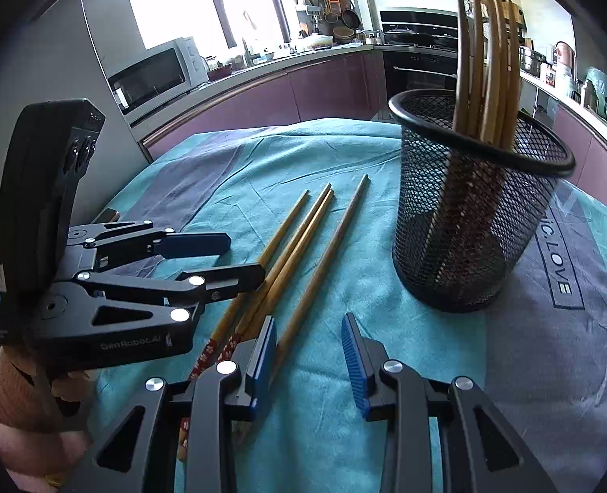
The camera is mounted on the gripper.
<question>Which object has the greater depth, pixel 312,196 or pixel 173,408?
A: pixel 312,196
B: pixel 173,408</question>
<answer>A</answer>
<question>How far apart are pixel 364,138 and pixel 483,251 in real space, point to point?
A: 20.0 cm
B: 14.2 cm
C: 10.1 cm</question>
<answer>A</answer>
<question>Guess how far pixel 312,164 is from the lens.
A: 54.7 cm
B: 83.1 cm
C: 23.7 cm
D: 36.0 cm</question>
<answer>C</answer>
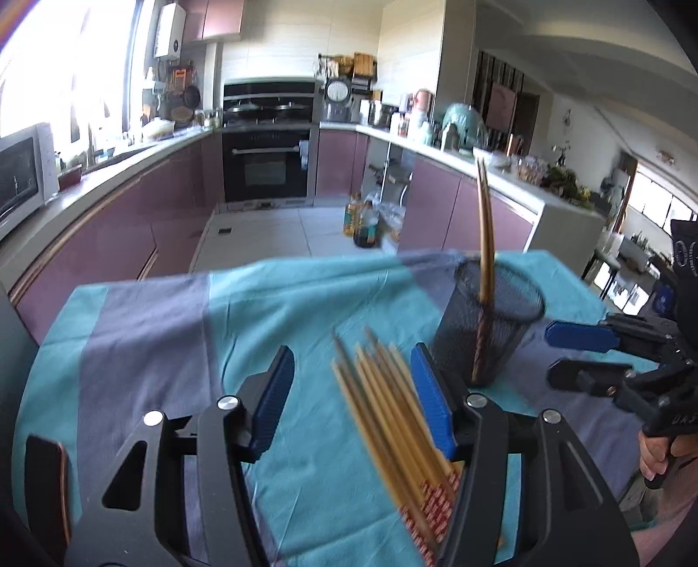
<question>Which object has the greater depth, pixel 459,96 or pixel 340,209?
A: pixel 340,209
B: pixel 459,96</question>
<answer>A</answer>
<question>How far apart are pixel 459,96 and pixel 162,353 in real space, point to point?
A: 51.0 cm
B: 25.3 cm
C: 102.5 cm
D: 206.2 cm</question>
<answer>D</answer>
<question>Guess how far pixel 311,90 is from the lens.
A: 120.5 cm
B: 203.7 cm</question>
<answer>B</answer>
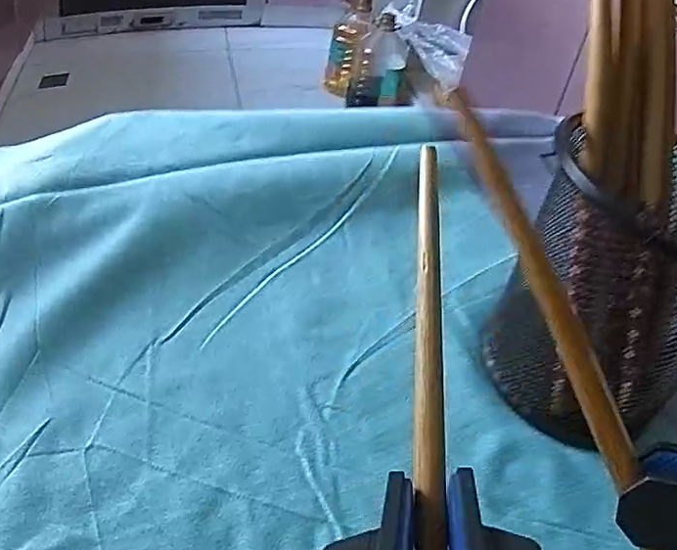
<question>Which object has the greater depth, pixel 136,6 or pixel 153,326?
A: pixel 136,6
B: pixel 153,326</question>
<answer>A</answer>
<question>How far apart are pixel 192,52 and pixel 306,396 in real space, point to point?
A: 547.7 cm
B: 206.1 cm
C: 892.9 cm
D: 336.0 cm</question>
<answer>B</answer>
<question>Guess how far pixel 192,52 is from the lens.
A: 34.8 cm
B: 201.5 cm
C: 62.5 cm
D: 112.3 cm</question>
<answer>B</answer>
